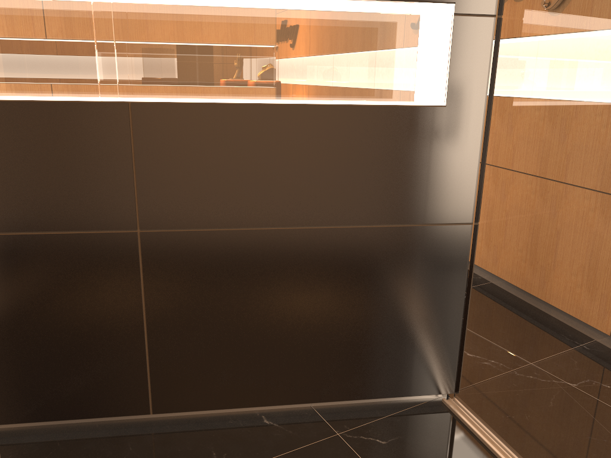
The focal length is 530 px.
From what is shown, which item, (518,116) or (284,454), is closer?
(518,116)

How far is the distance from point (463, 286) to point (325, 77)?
1154 millimetres

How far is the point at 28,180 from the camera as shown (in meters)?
2.07

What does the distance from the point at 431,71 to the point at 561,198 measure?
2.39 feet

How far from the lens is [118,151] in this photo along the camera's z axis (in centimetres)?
209

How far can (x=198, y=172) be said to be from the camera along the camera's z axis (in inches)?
84.9

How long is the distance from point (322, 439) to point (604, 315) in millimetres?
1281

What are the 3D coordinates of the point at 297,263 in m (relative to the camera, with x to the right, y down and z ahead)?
(-0.04, 0.15, 2.33)

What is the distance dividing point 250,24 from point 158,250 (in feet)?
3.23

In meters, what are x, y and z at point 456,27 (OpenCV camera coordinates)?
(0.61, -0.82, 2.14)

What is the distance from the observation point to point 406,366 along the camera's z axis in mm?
2553

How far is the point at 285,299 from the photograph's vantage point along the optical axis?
2365mm

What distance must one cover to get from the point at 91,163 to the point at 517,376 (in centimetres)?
192

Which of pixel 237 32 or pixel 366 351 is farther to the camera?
pixel 366 351

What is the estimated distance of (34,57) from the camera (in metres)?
1.96

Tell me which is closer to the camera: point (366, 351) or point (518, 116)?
point (518, 116)

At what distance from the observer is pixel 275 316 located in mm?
2380

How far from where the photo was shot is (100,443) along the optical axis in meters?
2.31

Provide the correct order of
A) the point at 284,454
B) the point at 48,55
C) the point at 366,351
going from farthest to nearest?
1. the point at 366,351
2. the point at 284,454
3. the point at 48,55

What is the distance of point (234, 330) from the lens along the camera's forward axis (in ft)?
7.78

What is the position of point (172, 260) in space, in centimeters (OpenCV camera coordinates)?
(-56, 13, 224)

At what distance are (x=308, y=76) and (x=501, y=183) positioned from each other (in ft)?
2.97

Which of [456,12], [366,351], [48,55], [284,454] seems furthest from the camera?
[366,351]
